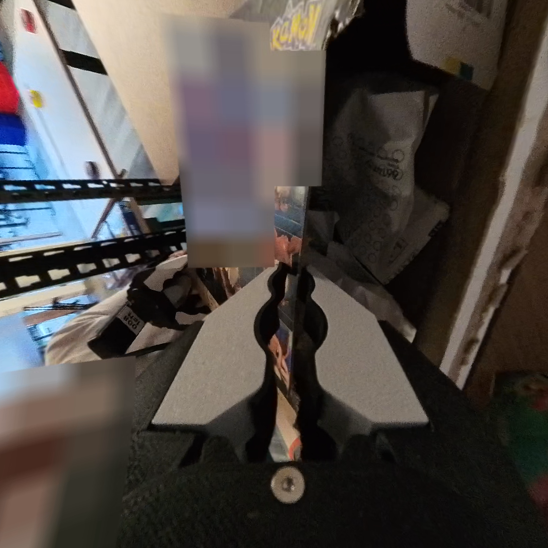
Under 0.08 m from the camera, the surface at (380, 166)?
No.
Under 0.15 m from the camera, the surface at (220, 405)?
Yes.
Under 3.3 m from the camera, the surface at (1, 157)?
No.
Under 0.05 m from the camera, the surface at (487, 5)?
No.
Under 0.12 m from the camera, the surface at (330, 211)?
No.
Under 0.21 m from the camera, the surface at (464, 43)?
Yes.
